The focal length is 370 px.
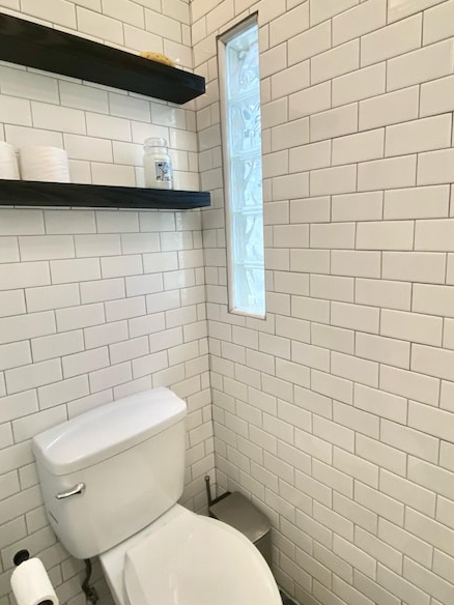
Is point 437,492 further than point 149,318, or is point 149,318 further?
point 149,318

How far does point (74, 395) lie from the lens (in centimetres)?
137

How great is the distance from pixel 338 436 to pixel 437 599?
0.49 m

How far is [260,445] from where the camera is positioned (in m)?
1.57

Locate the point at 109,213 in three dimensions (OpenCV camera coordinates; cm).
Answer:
(-43, -33, 137)

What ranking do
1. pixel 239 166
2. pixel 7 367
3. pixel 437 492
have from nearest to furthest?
pixel 437 492 < pixel 7 367 < pixel 239 166

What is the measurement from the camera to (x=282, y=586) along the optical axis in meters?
1.59

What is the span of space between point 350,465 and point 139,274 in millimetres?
1021

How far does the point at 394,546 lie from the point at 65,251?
1408mm

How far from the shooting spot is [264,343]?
1.46 metres

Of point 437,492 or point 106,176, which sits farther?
point 106,176

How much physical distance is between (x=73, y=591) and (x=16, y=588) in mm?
904

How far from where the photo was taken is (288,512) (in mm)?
1499

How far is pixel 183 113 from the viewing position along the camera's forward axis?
1530 millimetres

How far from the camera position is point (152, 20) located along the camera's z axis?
140cm

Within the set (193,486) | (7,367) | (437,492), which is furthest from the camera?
(193,486)

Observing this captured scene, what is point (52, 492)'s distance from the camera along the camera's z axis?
3.99 ft

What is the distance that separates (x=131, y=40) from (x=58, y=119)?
17.1 inches

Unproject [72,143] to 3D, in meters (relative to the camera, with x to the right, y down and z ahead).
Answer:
(-0.52, -0.55, 1.27)

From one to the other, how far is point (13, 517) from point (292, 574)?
106 cm

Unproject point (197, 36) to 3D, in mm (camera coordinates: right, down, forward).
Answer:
(-120, -1096, 1491)

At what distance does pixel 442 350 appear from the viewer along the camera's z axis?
949 mm

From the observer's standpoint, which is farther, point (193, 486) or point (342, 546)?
point (193, 486)
